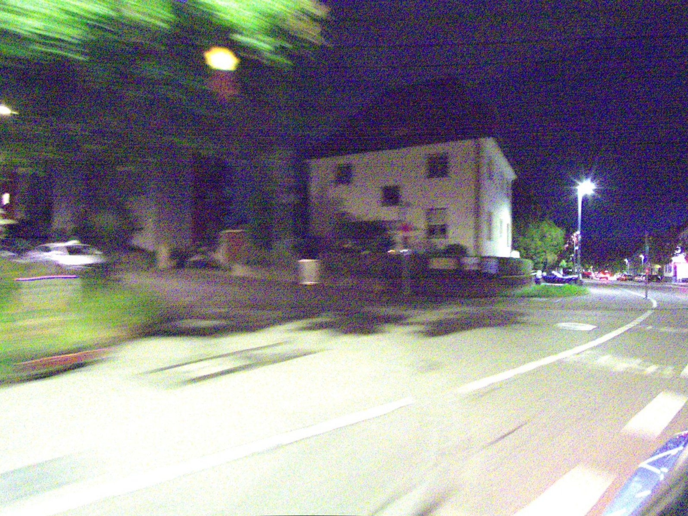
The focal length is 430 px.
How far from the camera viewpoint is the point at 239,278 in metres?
20.7

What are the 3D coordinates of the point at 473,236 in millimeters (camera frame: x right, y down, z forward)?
(6111, -978, 20854)

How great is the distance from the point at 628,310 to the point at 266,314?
11.7 metres

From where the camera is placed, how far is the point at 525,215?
35.0 meters

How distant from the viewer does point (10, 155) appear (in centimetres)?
980

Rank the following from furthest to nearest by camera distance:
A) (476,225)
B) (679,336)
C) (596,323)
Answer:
(476,225), (596,323), (679,336)

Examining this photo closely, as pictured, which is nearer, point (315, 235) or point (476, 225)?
point (476, 225)

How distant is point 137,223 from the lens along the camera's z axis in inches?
1326

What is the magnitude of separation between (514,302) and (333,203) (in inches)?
468

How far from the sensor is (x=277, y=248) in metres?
22.5

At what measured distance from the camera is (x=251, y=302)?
12.1 metres

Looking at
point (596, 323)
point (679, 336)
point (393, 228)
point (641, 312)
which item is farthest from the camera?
point (393, 228)

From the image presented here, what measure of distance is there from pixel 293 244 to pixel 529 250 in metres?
21.2

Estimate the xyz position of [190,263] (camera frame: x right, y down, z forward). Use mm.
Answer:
(-9953, 363, 27007)

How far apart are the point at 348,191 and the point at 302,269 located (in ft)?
19.6

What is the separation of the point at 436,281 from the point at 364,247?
12.1ft

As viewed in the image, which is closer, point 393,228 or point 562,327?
point 562,327

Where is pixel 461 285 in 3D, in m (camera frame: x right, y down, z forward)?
(4.69, 1.05, 17.63)

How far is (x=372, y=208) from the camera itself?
23231 mm

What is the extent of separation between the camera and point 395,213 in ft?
74.3

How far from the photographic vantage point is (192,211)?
117ft

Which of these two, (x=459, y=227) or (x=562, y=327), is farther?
(x=459, y=227)

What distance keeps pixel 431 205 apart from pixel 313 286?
7.36 meters
